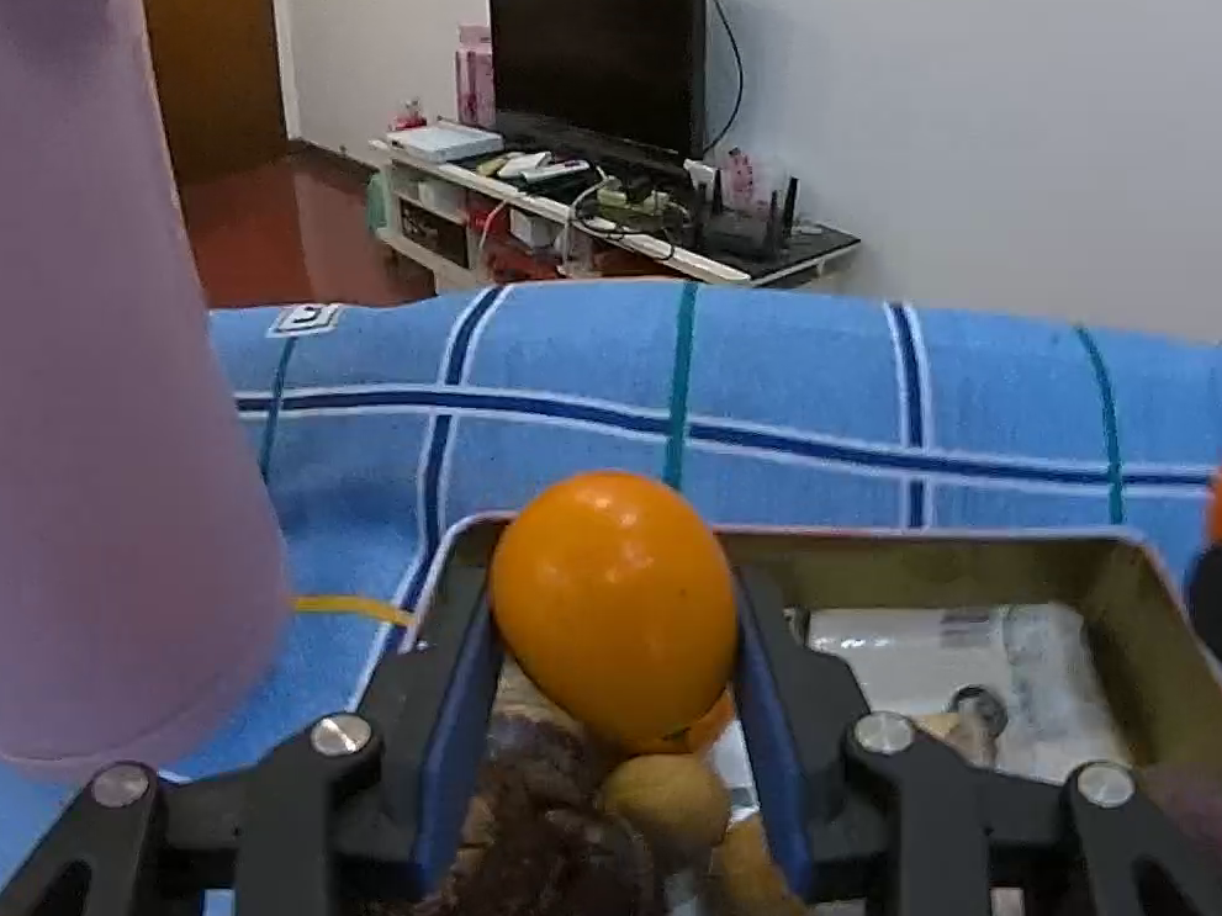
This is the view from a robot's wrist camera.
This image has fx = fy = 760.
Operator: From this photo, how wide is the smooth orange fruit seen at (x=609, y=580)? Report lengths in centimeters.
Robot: 3.3
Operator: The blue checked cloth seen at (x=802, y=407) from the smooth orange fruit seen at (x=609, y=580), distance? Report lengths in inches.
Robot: 6.2
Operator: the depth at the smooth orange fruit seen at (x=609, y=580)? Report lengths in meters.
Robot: 0.099
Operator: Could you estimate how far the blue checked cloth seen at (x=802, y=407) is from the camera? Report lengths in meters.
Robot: 0.243
